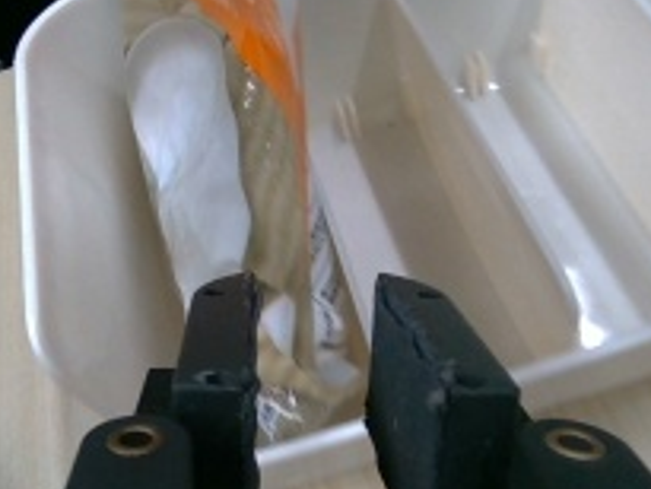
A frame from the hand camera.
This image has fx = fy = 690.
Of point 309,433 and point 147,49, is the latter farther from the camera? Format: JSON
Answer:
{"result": true}
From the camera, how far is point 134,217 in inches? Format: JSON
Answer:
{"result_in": 9.1}
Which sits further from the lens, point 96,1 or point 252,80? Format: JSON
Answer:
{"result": "point 96,1"}
